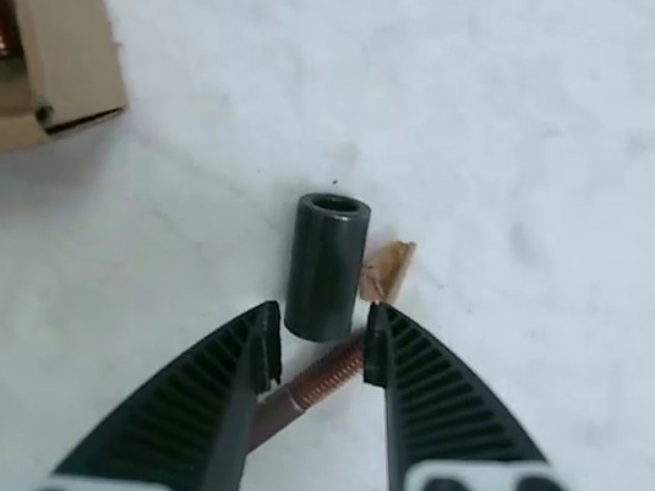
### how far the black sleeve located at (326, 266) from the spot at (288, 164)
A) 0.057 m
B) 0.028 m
B

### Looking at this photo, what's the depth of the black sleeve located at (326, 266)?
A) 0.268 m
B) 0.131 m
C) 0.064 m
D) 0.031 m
B

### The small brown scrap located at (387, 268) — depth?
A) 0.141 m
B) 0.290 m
A

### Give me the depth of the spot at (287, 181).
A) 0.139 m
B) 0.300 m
A

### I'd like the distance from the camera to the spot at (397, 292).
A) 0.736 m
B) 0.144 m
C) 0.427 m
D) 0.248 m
B

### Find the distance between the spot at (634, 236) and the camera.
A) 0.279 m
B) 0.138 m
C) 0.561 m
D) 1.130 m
B

